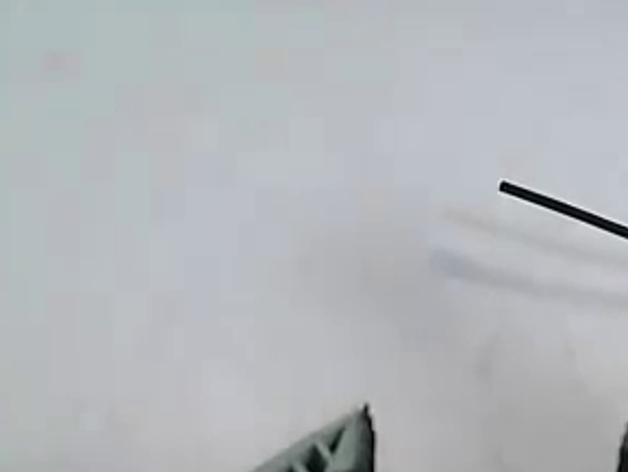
The front-to-back separation from the surface at (622,364) back to the surface at (561,175) is 37 millimeters.
Measured from the camera, the surface at (88,305) is 255 millimeters away.
The surface at (168,327) appears at a camera distance of 251 millimeters.
